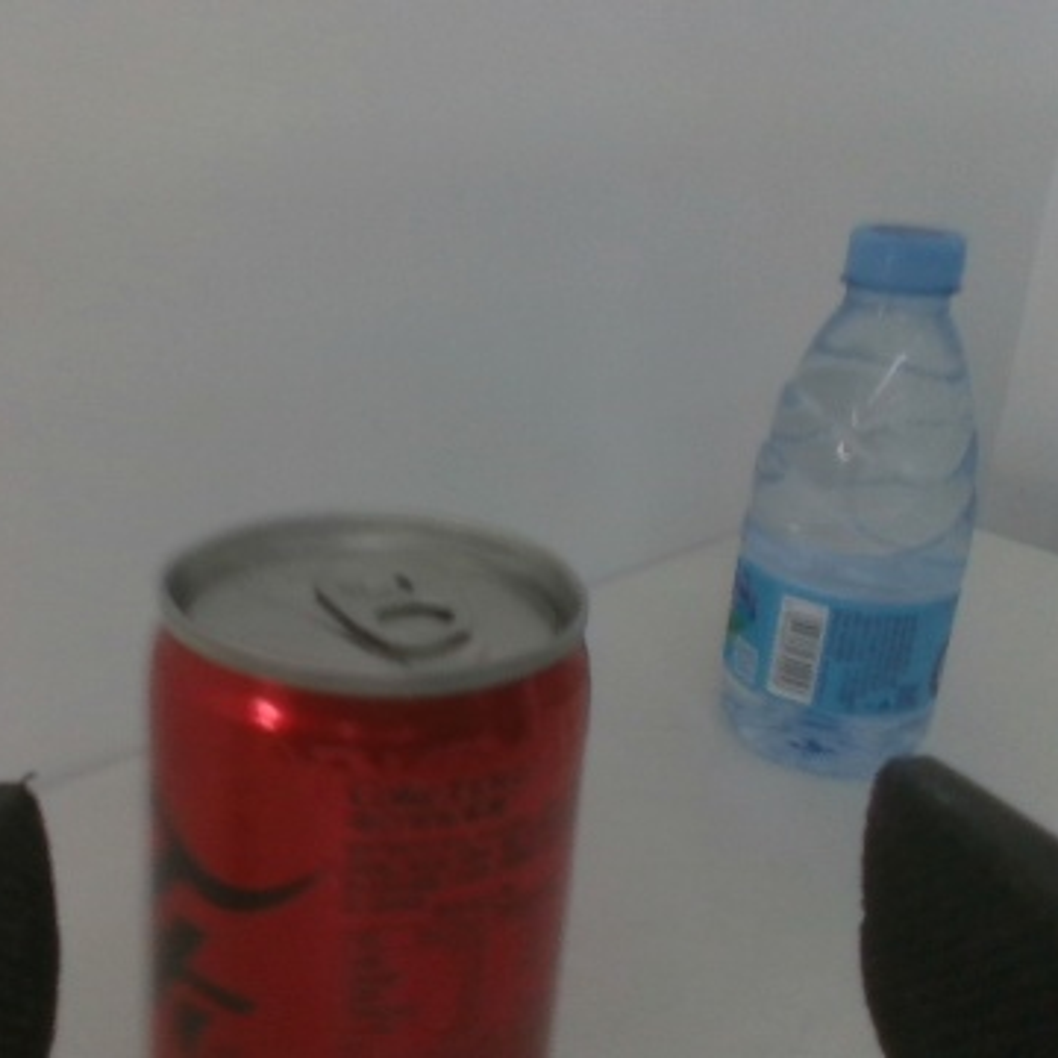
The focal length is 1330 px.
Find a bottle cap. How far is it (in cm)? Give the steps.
Pixel: (900, 260)
Edge pixels: (846, 253), (963, 265)
Size in the image = sqrt((963 - 846)^2 + (265 - 253)^2) = 118 px
Actual size: about 3.1 cm
Depth = focal length * actual size / size in the image = 1330 * 3.1 / 118 = 34.9 cm
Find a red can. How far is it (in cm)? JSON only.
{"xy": [371, 686], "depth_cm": 19.5}
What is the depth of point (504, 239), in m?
0.43
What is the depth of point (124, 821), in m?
0.36
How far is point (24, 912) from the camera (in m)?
0.11
